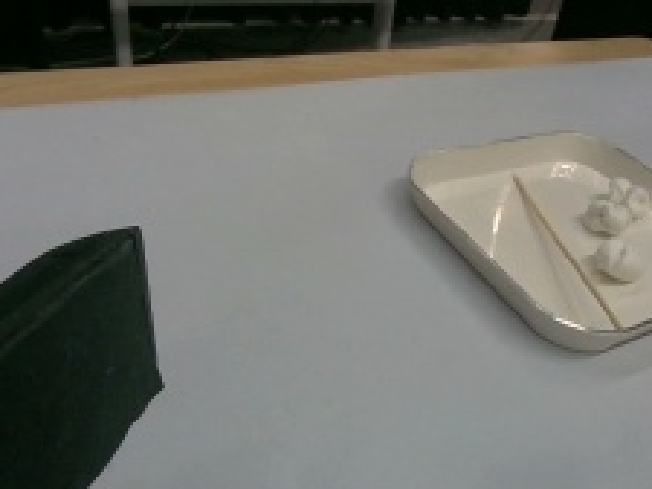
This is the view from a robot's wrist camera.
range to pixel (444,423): 23 centimetres
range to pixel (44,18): 162 centimetres
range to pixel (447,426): 23 centimetres
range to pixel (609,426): 23 centimetres
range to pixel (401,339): 26 centimetres
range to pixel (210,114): 40 centimetres
